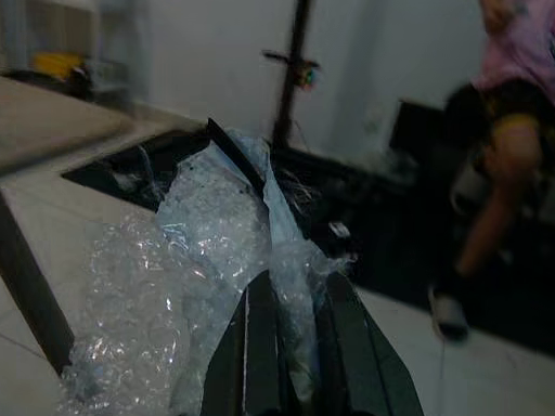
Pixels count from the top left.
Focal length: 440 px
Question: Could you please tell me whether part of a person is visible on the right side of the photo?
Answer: Yes, part of a person can be seen on the right side.

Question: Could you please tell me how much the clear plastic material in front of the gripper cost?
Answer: I'm sorry, but the photo doesn't show what it cost.

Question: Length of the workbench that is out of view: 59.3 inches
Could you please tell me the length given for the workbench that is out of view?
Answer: 59.3 inches

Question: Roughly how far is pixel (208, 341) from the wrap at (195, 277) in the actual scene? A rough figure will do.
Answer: 19mm

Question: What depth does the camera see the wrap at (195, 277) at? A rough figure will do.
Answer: 124mm

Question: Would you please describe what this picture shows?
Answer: A dark two-fingered gripper is at some crumpled clear bubble wrap in a dim room with a pale tiled floor, a dark mat, an upright pole and, on the right, a partly visible person in a pink top and dark shorts.

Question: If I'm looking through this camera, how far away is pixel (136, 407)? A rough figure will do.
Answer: 115mm

